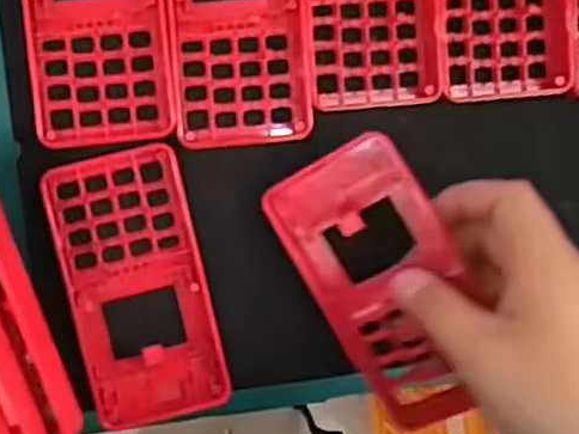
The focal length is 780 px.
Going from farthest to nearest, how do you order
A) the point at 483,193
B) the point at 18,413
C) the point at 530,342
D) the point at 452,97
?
the point at 452,97 → the point at 483,193 → the point at 530,342 → the point at 18,413

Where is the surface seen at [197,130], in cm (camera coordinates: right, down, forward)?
(-4.2, -3.9, 35.5)

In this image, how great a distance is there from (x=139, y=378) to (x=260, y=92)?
0.145 metres

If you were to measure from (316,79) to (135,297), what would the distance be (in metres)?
0.132

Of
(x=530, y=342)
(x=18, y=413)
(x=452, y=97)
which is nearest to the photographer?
(x=18, y=413)

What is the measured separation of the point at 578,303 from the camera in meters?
0.314

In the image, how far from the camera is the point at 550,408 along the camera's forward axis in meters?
0.301

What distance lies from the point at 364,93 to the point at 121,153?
0.117 meters

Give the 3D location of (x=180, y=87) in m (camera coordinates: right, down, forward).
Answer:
(-0.050, -0.059, 0.351)

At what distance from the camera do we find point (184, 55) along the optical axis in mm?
352

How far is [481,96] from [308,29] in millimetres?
91

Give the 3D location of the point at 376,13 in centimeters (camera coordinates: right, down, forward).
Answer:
(3.9, -9.5, 37.6)

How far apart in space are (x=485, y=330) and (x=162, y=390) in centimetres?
14.5

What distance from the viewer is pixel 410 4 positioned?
379 mm

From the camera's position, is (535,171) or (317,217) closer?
(317,217)

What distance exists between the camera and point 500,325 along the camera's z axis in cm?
31.6

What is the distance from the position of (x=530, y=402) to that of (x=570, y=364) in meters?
0.019

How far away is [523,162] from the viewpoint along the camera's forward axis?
0.409 metres

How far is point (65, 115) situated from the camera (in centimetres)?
34.2

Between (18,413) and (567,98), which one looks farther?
(567,98)

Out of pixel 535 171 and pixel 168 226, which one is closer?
pixel 168 226

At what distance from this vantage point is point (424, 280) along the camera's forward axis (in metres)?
0.346

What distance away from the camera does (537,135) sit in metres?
0.405
